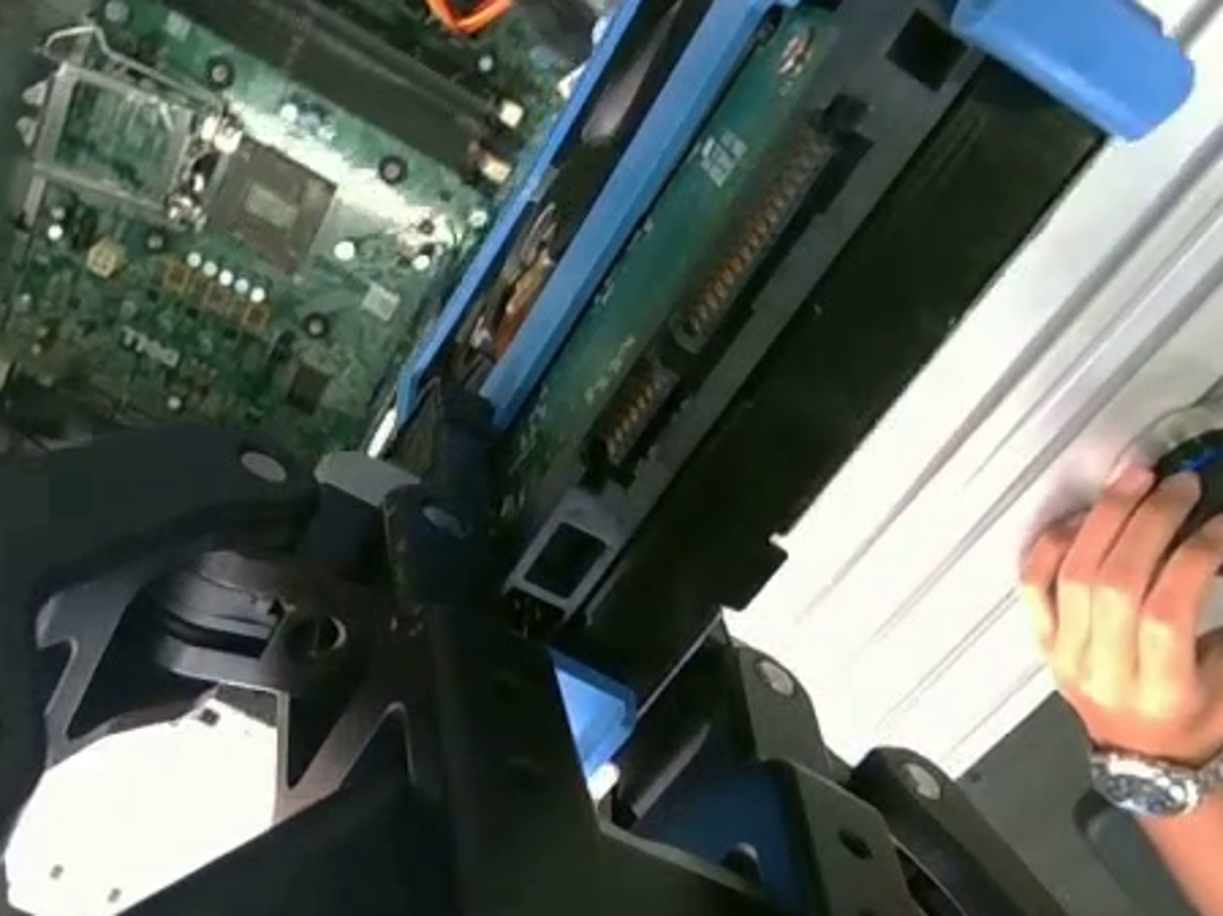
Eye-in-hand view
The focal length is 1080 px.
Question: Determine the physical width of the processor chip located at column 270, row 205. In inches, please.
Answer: 1.7 in

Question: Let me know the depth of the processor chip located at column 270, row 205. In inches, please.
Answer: 17.2 in

